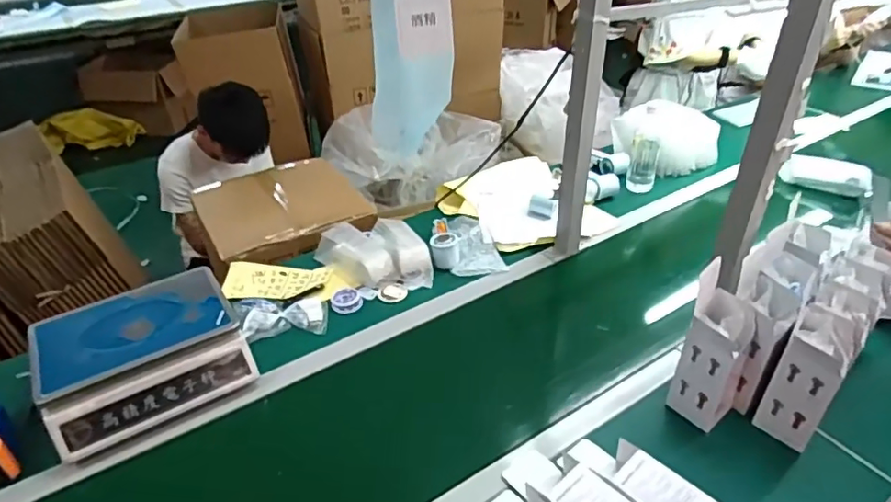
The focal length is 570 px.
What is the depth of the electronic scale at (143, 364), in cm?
90.1
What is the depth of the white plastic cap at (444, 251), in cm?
117.2
